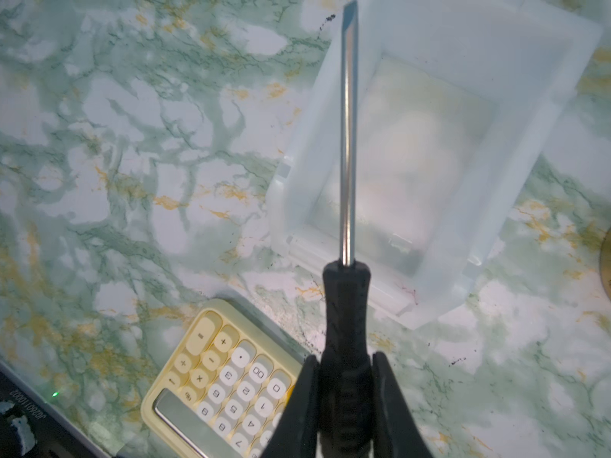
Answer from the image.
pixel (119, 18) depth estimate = 26 centimetres
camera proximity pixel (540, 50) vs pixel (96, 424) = pixel (540, 50)
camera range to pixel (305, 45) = 22 centimetres
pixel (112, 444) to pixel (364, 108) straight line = 40 centimetres
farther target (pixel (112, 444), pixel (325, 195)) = pixel (112, 444)
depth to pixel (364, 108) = 21 centimetres
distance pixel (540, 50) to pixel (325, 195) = 16 centimetres
